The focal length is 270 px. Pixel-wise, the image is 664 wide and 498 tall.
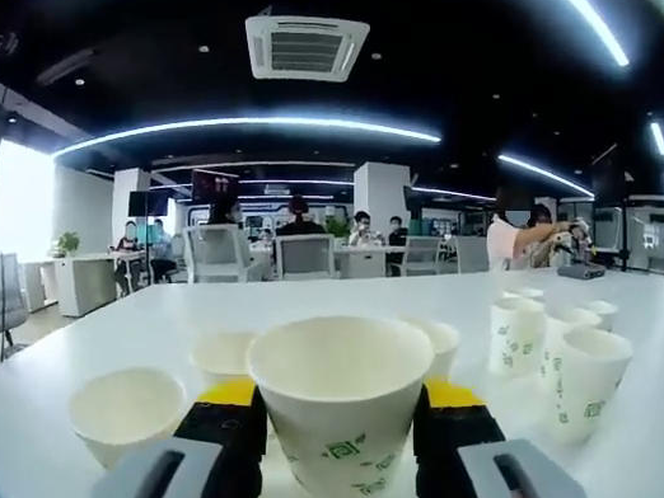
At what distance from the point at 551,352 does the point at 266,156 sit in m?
5.692

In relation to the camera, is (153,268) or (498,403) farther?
(153,268)

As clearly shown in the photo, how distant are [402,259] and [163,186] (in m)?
5.818

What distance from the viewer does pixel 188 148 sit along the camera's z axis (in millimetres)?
4477

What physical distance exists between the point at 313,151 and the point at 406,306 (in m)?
5.085

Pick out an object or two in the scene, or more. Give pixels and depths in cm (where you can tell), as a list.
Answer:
- white table (655, 323)
- white paper cup (340, 431): 7.1 cm

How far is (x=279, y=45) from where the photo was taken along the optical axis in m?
1.716

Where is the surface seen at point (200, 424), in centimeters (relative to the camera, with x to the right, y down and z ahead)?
(-4.7, 5.9, 7.0)

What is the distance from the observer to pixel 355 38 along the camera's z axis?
1.656 meters

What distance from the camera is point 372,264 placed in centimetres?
276.1

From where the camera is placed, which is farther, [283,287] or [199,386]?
[283,287]

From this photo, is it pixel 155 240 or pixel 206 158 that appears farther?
pixel 206 158

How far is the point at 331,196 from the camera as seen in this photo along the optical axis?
6.128 metres

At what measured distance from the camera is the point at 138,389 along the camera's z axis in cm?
10.3

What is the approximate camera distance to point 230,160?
204.78 inches

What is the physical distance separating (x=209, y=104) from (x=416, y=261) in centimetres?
330.9

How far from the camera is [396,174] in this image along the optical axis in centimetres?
571.1

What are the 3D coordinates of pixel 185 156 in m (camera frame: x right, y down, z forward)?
(-3.159, -1.990, 4.902)
